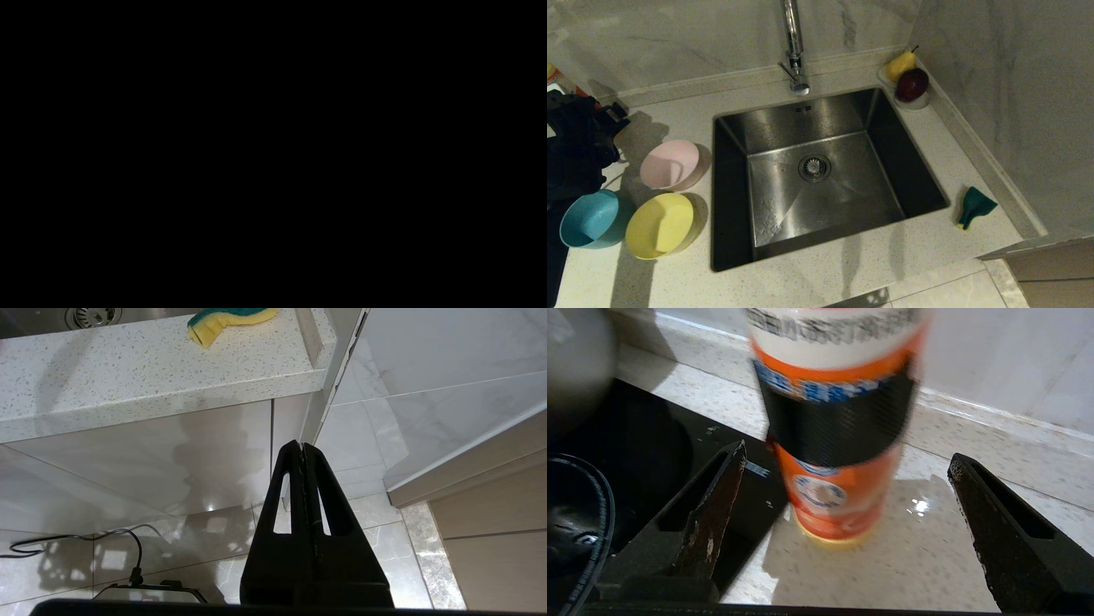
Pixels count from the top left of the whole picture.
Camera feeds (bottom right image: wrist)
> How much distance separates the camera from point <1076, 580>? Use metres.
0.060 m
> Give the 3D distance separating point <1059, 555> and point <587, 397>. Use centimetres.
29.2 cm
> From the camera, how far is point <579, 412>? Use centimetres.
21.4 cm
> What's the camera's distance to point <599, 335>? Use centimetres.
21.6 cm
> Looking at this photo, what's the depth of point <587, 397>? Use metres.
0.215 m
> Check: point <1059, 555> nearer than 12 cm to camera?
yes
